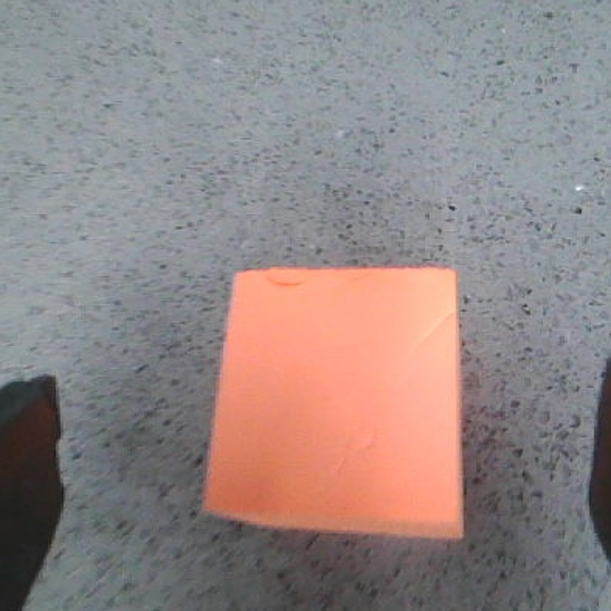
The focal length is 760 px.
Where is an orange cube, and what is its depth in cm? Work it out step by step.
Pixel: (340, 411)
Edges: (334, 270), (334, 531)
Size in pixels = 531 - 270 = 261 px
Real size: about 6.1 cm
Distance from the camera = focal length * real size / size in pixels = 760 * 6.1 / 261 = 17.8 cm
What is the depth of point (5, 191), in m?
0.30
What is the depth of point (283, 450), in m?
0.17
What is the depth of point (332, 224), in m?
0.27
